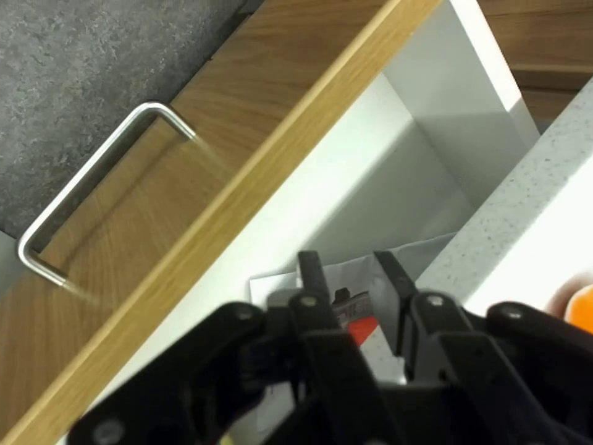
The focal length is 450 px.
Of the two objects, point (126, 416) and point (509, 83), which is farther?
point (509, 83)

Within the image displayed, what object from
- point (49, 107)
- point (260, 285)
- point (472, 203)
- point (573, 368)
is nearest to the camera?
point (573, 368)

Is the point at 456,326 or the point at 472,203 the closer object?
the point at 456,326

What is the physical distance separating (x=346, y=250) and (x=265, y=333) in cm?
25.3

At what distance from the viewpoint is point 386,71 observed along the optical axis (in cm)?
32.9

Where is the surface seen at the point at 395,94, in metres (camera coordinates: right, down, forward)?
(0.073, -0.095, 0.346)

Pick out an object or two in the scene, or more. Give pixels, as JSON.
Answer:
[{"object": "handle", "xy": [79, 179]}]

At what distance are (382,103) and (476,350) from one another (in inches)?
10.60

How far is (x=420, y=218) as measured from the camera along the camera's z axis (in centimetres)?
39.4

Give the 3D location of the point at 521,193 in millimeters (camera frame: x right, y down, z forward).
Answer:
(107, -14, 227)

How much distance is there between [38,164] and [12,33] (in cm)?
25.1

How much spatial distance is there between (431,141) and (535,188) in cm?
15.6

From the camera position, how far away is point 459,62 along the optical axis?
269 mm

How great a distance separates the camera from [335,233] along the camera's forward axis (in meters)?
0.357

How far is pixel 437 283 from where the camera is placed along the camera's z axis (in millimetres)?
223

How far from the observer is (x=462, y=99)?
0.297 meters

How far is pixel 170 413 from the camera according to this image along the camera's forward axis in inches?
3.37

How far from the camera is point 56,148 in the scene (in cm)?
90.9
